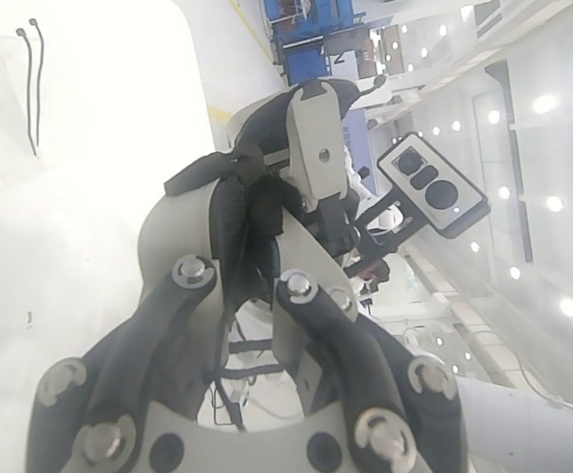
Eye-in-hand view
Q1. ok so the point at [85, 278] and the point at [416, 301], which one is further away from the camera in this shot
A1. point at [416, 301]

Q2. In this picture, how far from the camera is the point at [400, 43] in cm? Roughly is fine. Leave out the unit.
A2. 637

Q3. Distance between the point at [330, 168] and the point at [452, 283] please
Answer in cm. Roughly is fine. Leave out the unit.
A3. 740

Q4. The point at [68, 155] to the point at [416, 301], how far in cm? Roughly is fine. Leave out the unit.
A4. 688

